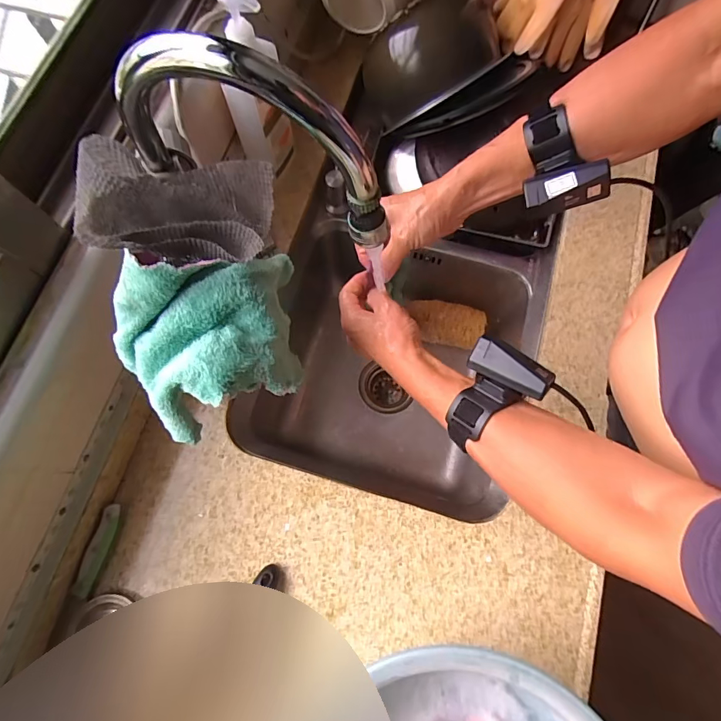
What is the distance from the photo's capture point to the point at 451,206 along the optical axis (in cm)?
42.9

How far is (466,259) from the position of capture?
660mm

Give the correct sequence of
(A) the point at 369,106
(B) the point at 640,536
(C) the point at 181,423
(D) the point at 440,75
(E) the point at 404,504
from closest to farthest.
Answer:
(B) the point at 640,536, (C) the point at 181,423, (E) the point at 404,504, (D) the point at 440,75, (A) the point at 369,106

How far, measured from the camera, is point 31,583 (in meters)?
0.442

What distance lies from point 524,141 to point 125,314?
0.377 metres

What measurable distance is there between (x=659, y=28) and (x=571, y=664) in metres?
0.602

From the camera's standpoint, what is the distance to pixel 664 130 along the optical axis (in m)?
0.353

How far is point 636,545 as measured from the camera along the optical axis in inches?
10.21

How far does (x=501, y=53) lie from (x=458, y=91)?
0.125 meters

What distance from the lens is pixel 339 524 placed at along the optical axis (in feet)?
1.673

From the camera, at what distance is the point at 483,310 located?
746 millimetres

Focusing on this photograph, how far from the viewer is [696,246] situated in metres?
0.293

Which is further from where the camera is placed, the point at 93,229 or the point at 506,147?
the point at 506,147

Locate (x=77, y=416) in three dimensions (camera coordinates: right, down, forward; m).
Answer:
(-0.313, 0.062, 0.470)

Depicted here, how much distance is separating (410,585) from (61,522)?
0.392m

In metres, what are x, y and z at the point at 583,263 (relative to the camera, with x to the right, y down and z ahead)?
(0.315, -0.136, 0.600)

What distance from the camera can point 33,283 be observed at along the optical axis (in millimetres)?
388

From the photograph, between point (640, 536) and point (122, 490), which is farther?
point (122, 490)

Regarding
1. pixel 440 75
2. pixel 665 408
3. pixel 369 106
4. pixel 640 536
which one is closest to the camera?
pixel 640 536

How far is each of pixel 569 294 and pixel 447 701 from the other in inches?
20.26

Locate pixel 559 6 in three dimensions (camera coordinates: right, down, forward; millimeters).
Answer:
(255, -455, 546)

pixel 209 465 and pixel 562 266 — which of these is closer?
pixel 209 465

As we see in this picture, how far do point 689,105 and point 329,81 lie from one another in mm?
547
